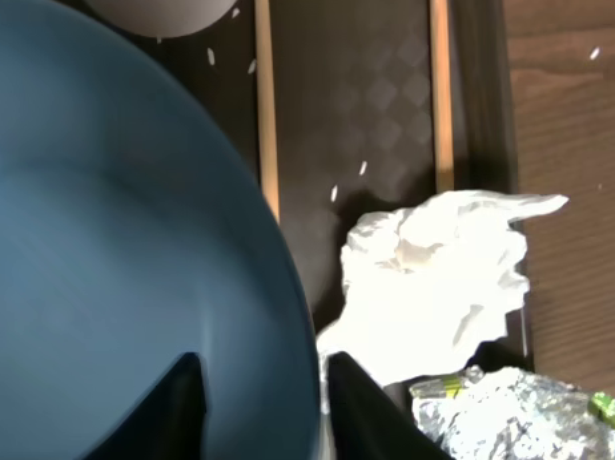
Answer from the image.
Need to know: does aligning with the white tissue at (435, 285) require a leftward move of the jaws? no
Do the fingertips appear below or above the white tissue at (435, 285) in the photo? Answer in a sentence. The fingertips appear below the white tissue at (435, 285) in the photo.
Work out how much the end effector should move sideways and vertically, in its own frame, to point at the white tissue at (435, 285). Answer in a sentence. Aligning the claw with the white tissue at (435, 285) in the gripper's own frame takes 7.2 centimetres right and 3.0 centimetres down.
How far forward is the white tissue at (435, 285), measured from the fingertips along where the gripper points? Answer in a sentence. To be level with the white tissue at (435, 285), the gripper must still advance 7.9 centimetres.
